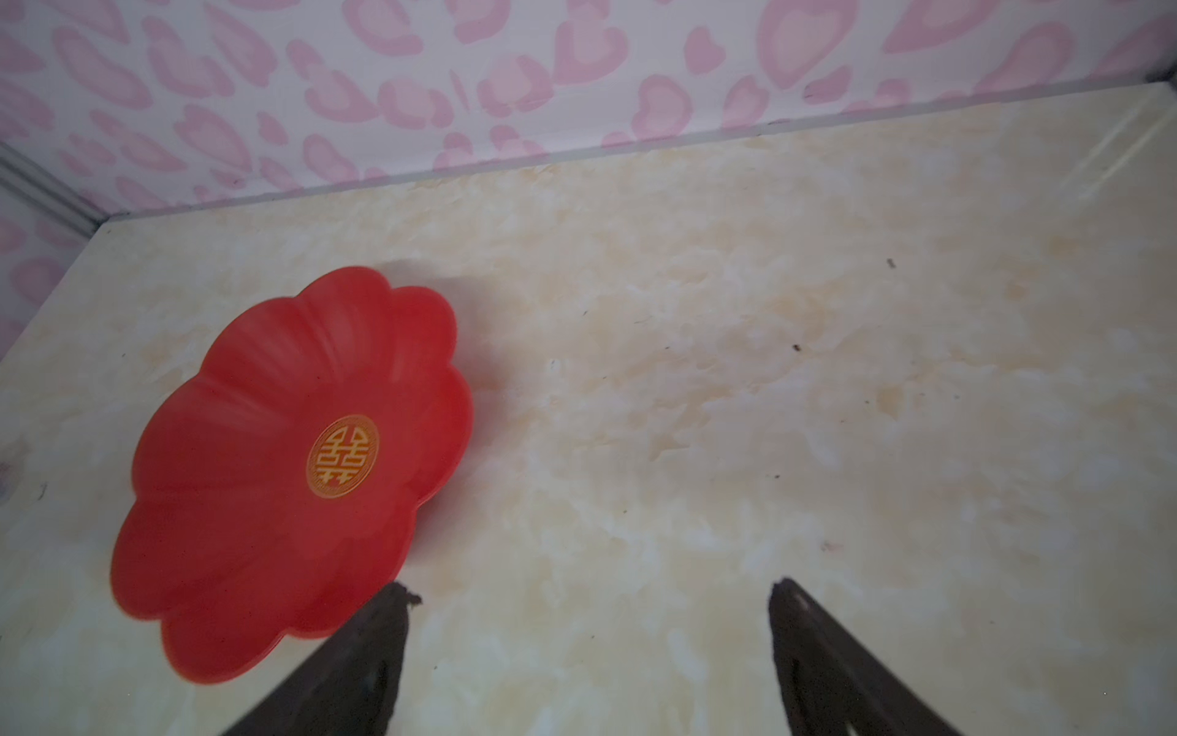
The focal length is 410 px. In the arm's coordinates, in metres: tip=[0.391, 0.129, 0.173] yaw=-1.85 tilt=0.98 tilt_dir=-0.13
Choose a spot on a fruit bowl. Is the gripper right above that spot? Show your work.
Fruit bowl: pixel (296, 453)
Spot straight below the gripper: (643, 606)
Offset right in the picture ≈ -0.264 m
Offset up in the picture ≈ 0.099 m
Picture right, in the arm's axes = (cos(yaw), sin(yaw)) = (cos(-1.85), sin(-1.85)) = (-0.276, -0.961)
Picture up, in the arm's axes = (-sin(yaw), cos(yaw)) = (0.961, -0.276)
Move = offset right × picture right + offset up × picture up = -0.264 × (-0.276, -0.961) + 0.099 × (0.961, -0.276) = (0.168, 0.226) m
New position = tip + move = (0.391, 0.129) + (0.168, 0.226) = (0.559, 0.355) m
Distance to move = √(0.168² + 0.226²) = 0.282 m
Lined up (within 0.02 m)? 0.282 ≥ 0.02, so no
